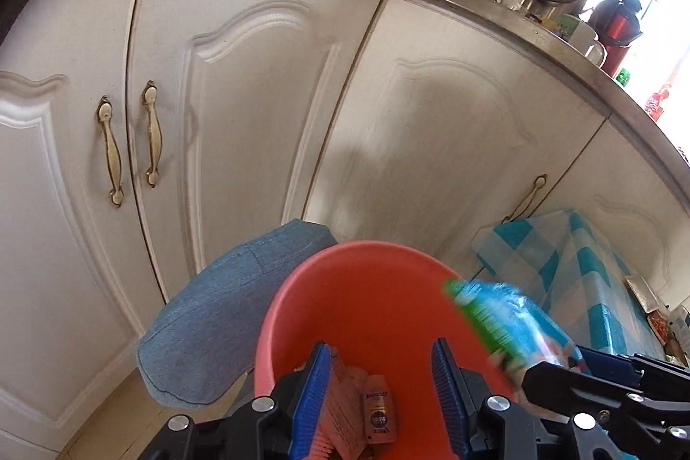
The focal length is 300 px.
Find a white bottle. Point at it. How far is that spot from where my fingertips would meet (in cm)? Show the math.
Where the fingertips would meet: at (380, 350), depth: about 13.1 cm
White bottle: at (376, 396), depth: about 36.9 cm
Forward = object depth - fingertip depth = 36.9 - 13.1 = 23.8 cm
Right of the fingertips: about -0.6 cm
Down from the fingertips: about 12.7 cm
Distance = sqrt(forward^2 + right^2 + down^2) = sqrt(23.8^2 + (-0.6)^2 + 12.7^2) = 27.0 cm
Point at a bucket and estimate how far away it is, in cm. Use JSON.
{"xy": [374, 300], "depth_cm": 30.5}
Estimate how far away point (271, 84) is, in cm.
33.5
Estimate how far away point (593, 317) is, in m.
0.216
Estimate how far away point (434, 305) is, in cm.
29.1
